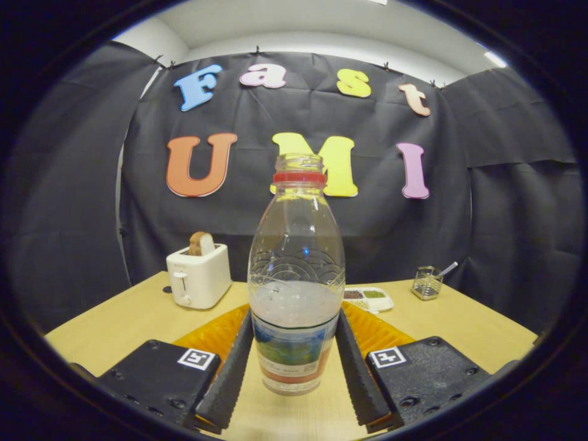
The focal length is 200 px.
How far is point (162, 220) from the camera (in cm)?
68.9
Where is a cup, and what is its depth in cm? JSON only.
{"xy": [426, 285], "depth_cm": 52.8}
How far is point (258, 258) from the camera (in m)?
0.102
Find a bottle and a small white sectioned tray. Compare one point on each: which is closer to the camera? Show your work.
Bottle: pixel (296, 258), depth ~ 9.4 cm
Small white sectioned tray: pixel (369, 297), depth ~ 54.5 cm
Depths: 9.4 < 54.5
Answer: bottle
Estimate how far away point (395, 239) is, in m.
0.775
